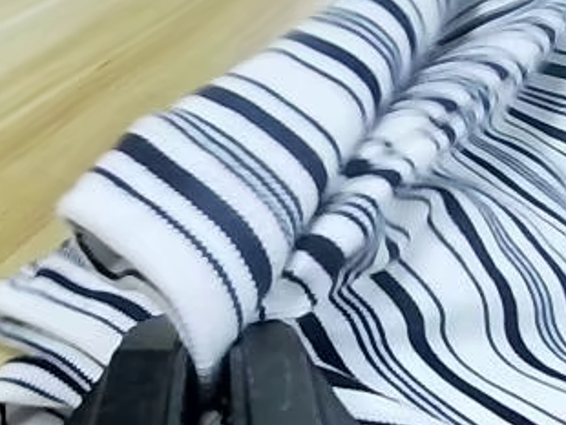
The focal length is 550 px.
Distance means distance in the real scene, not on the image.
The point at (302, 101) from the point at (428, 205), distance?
5.0 centimetres
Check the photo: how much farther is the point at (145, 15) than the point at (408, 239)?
10.5 centimetres
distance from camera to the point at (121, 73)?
20.7 centimetres
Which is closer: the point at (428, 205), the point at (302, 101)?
The point at (302, 101)
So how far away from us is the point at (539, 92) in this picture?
21.7 centimetres
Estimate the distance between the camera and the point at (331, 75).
12.8 centimetres
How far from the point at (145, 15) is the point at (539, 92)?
15.7 centimetres
